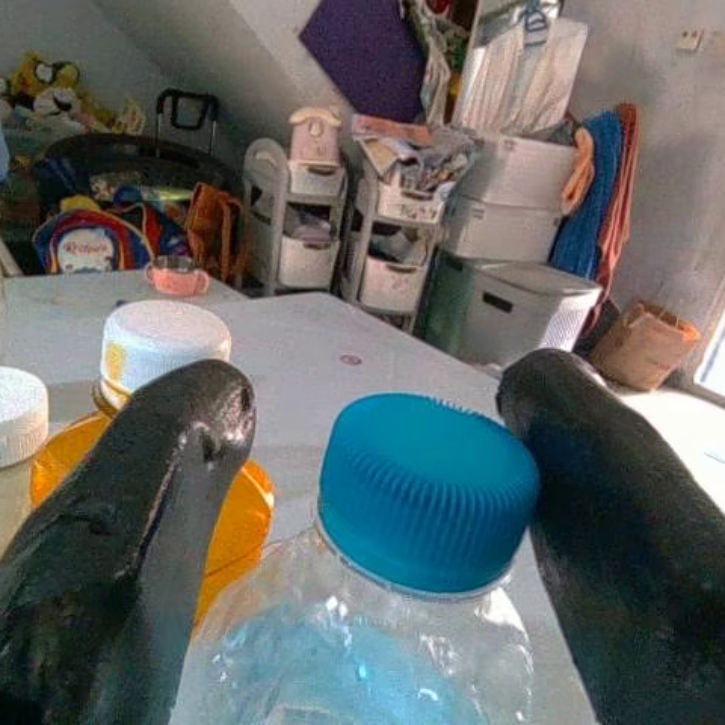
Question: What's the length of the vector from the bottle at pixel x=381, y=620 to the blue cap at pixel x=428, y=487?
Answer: 2.4cm

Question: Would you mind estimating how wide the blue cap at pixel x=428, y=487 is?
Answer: 2.9cm

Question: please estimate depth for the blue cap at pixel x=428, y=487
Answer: 7.7cm

